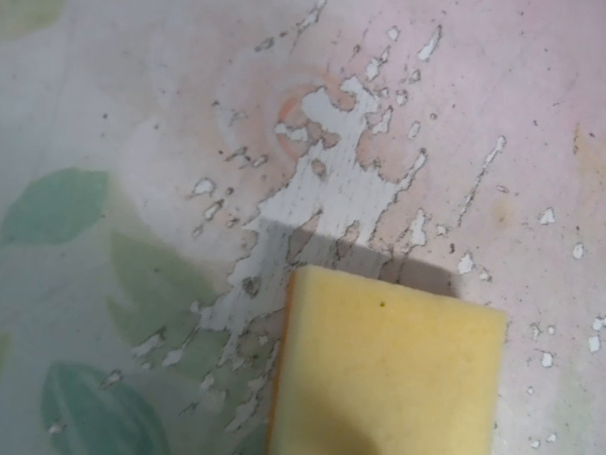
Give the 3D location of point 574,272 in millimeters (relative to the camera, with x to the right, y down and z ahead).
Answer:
(121, 19, 147)

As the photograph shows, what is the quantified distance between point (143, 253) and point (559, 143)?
17.1 cm

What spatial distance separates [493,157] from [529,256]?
0.136 ft

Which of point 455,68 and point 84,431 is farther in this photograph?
point 455,68

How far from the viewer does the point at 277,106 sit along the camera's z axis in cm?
11.4

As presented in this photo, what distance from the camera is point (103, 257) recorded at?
9.3cm

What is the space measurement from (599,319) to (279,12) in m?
0.180

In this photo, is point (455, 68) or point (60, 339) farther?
point (455, 68)

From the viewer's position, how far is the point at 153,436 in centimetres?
8.9

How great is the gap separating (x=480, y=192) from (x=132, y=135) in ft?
0.401

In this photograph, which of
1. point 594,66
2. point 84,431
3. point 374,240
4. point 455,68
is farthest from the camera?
point 594,66

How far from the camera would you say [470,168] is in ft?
0.444

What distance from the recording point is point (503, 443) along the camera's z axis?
12.4 cm

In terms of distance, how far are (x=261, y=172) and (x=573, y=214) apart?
0.462 feet

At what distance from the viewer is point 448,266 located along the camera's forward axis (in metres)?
0.126

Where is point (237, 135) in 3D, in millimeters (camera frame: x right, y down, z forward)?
(-20, -25, 109)

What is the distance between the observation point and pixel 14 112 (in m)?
0.092

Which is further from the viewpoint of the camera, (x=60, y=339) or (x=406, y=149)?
(x=406, y=149)

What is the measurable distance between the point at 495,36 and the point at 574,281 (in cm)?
10.3

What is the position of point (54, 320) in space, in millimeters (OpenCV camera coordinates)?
(-63, 22, 87)

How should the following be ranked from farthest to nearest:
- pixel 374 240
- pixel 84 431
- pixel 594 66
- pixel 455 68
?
pixel 594 66
pixel 455 68
pixel 374 240
pixel 84 431

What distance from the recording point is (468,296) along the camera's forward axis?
128 millimetres

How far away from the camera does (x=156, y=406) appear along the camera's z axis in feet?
0.296
